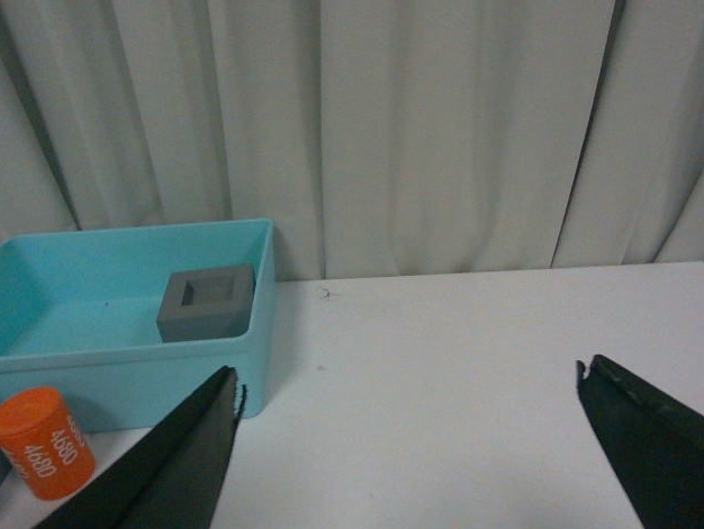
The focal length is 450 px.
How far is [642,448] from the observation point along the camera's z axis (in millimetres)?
80

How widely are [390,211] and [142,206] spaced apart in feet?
1.027

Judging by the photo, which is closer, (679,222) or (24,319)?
(24,319)

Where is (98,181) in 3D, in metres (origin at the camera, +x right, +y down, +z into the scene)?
(-0.296, -0.097, 0.523)

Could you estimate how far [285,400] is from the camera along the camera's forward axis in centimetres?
44.2

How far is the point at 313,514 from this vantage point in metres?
0.341

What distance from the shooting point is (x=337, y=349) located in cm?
50.3

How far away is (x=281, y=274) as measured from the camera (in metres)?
0.621

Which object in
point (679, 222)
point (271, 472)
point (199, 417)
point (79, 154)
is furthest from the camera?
point (679, 222)

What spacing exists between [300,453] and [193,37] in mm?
421

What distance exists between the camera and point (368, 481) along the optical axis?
14.37 inches

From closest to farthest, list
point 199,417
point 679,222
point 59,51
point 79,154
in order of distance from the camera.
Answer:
point 199,417 → point 59,51 → point 79,154 → point 679,222

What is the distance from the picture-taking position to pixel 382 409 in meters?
0.429

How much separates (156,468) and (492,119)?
1.735 feet

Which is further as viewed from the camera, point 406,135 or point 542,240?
point 542,240

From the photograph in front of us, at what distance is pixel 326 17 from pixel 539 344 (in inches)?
16.22

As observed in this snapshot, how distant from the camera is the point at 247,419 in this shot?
42.2 centimetres

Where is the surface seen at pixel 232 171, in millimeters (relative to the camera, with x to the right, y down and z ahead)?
(-140, -109, 527)

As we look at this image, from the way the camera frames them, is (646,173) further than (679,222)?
No

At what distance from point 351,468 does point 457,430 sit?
10.3 cm

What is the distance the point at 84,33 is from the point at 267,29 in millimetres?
182

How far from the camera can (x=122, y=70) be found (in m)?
0.482

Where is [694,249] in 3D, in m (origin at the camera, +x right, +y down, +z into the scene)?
(0.490, -0.022, 0.631)
